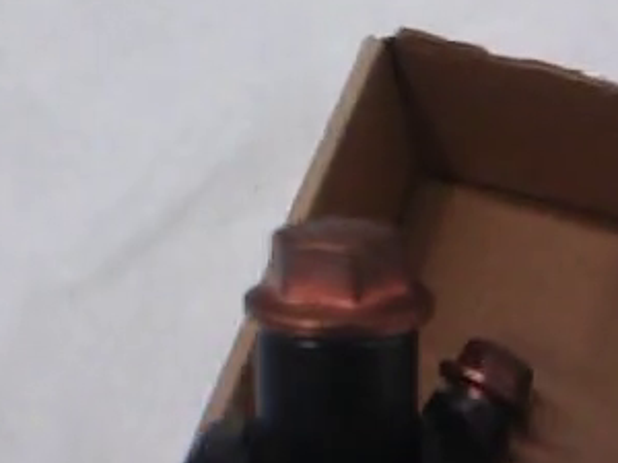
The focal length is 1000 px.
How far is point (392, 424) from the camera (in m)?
0.10
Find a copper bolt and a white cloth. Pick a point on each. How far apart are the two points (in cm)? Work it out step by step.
Copper bolt: pixel (338, 276), depth ≈ 10.0 cm
White cloth: pixel (5, 83), depth ≈ 30.9 cm
Difference in the image plane ≈ 11.4 cm
Depth difference = 30.9 - 10.0 = 20.9 cm
Distance = √(difference in the image plane² + depth difference²) = √(11.4² + 20.9²) = 23.8 cm
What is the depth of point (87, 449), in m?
0.25
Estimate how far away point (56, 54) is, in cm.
31.2
